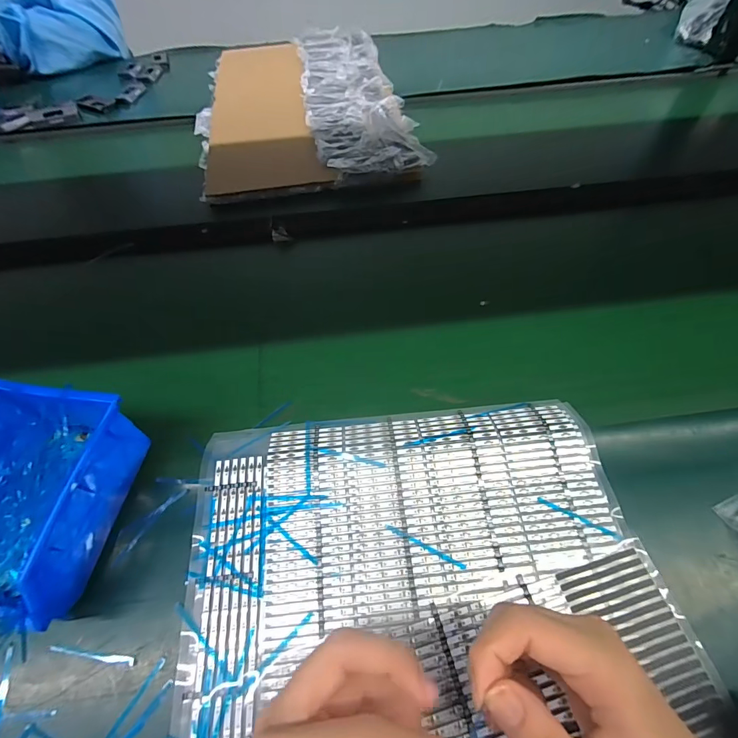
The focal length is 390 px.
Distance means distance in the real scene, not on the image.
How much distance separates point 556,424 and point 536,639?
178 mm

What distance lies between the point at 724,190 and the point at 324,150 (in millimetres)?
702

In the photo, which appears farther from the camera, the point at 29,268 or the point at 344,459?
the point at 29,268

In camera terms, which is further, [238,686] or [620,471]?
[620,471]

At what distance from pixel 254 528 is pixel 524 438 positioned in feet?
0.722

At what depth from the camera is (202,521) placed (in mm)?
294

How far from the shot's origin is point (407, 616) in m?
0.259

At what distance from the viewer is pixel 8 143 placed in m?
0.674

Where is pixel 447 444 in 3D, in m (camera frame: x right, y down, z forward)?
(0.063, 0.061, 0.315)

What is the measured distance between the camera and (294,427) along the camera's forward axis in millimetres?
342

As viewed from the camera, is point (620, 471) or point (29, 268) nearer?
point (620, 471)

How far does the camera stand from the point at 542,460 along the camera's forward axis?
31.0 centimetres

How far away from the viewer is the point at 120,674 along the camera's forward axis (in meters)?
0.250

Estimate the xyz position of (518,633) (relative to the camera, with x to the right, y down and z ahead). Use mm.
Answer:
(70, 124, 184)

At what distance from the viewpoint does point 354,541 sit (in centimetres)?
28.5

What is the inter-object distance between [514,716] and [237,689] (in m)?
0.168

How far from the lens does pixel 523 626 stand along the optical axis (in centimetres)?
18.5

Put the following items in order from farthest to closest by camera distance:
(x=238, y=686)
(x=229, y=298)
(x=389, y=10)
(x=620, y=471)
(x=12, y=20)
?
(x=389, y=10), (x=12, y=20), (x=229, y=298), (x=620, y=471), (x=238, y=686)

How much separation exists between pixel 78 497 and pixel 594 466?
37.0 cm

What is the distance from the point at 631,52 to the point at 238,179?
31.87 inches

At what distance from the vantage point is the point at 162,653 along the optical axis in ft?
0.836

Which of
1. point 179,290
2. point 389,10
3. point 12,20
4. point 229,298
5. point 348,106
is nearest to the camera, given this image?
point 179,290

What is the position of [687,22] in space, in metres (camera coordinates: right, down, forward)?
(0.622, -0.675, 0.765)
